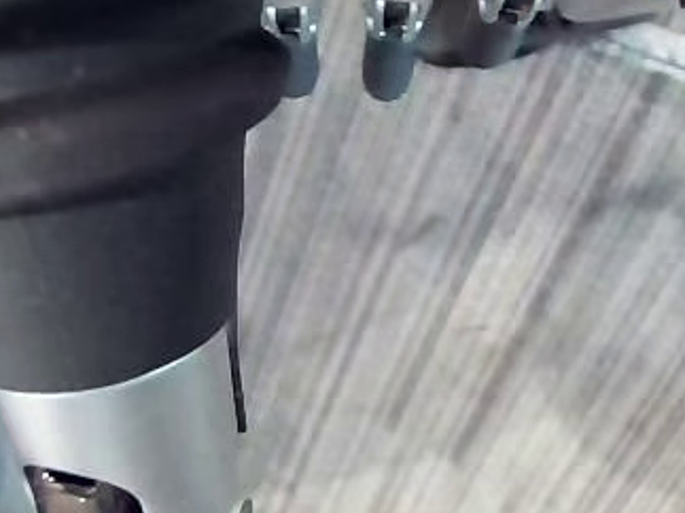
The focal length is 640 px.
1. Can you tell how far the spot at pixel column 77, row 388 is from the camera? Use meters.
0.065 m
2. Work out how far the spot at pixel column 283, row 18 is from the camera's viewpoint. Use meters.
0.131 m
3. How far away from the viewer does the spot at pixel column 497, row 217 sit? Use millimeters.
566 mm
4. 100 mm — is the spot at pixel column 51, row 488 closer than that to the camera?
Yes
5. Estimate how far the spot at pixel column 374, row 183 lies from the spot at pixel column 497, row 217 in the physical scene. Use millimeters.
113 mm
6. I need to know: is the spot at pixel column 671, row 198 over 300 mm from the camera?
Yes
